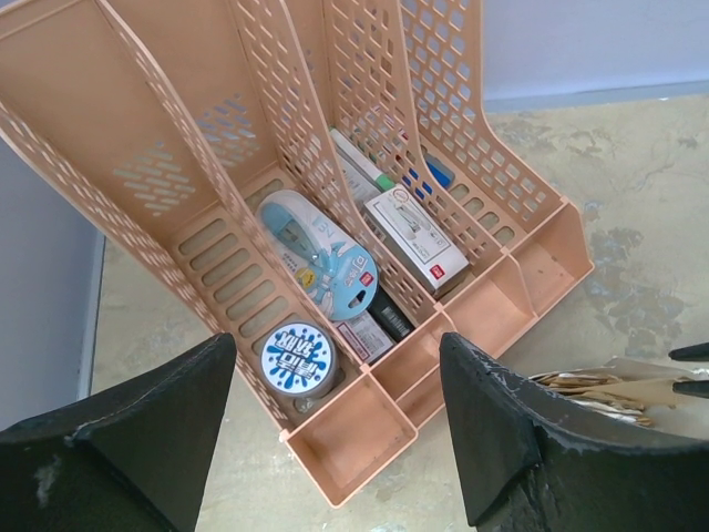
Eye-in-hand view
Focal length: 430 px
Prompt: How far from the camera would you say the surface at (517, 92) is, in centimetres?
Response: around 55 centimetres

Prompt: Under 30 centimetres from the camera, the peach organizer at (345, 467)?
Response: no

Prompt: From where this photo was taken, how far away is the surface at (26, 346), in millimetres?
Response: around 395 millimetres

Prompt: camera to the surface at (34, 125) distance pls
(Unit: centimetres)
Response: around 27 centimetres

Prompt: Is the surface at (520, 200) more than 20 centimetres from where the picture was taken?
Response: yes

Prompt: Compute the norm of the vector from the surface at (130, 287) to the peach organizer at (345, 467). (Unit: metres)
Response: around 0.30 metres

